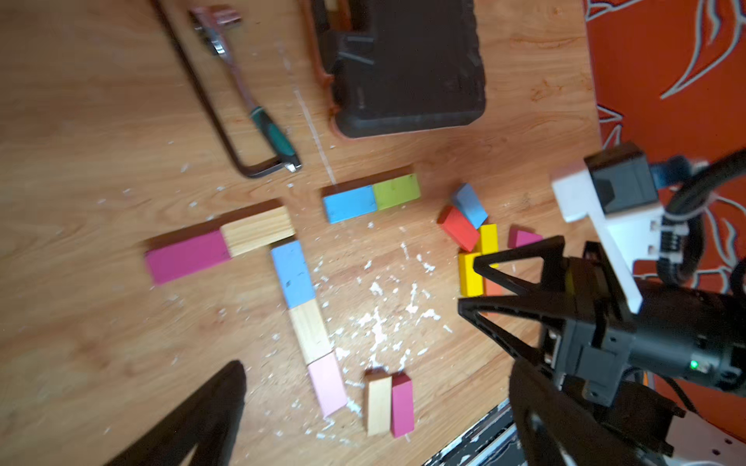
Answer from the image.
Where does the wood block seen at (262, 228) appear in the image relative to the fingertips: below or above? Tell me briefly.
In the image, the wood block seen at (262, 228) is above the fingertips.
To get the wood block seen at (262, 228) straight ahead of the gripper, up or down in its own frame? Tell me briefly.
Move down.
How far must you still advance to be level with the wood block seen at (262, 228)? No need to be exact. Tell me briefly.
Something like 163mm.
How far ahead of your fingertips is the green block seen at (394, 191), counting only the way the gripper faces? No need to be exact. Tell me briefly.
Approx. 234mm.
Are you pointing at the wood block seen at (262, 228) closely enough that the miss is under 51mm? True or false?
False
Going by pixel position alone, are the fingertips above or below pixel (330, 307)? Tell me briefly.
The fingertips appear below pixel (330, 307) in the photo.
